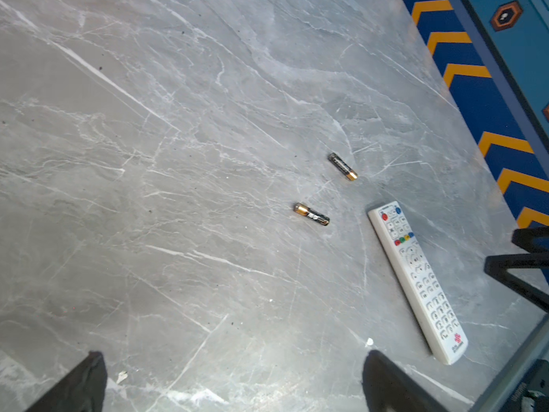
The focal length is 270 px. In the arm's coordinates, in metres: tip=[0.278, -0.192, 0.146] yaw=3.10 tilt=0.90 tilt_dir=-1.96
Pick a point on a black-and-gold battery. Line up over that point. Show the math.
Black-and-gold battery: pixel (299, 207)
Where the gripper would land: (165, 344)
Offset right in the picture: about 0.133 m
Offset up in the picture: about 0.125 m
Picture right, in the arm's axes = (cos(yaw), sin(yaw)) = (cos(3.10), sin(3.10)) = (-0.999, 0.042)
Picture up, in the arm's axes = (-sin(yaw), cos(yaw)) = (-0.042, -0.999)
Move = offset right * picture right + offset up * picture up = 0.133 * (-0.999, 0.042) + 0.125 * (-0.042, -0.999) = (-0.138, -0.119) m
New position = tip + move = (0.278, -0.192) + (-0.138, -0.119) = (0.140, -0.311) m
Length of the move = sqrt((-0.138)^2 + (-0.119)^2) = 0.182 m
Already lined up (within 0.02 m)? 0.182 >= 0.02, so no
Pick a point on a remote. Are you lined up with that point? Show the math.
Remote: pixel (434, 312)
Where the gripper would land: (165, 344)
Offset right in the picture: about 0.302 m
Offset up in the picture: about 0.022 m
Picture right, in the arm's axes = (cos(yaw), sin(yaw)) = (cos(3.10), sin(3.10)) = (-0.999, 0.042)
Picture up, in the arm's axes = (-sin(yaw), cos(yaw)) = (-0.042, -0.999)
Move = offset right * picture right + offset up * picture up = 0.302 * (-0.999, 0.042) + 0.022 * (-0.042, -0.999) = (-0.303, -0.009) m
New position = tip + move = (0.278, -0.192) + (-0.303, -0.009) = (-0.025, -0.201) m
Length of the move = sqrt((-0.303)^2 + (-0.009)^2) = 0.303 m
Lined up (within 0.02 m)? 0.303 >= 0.02, so no
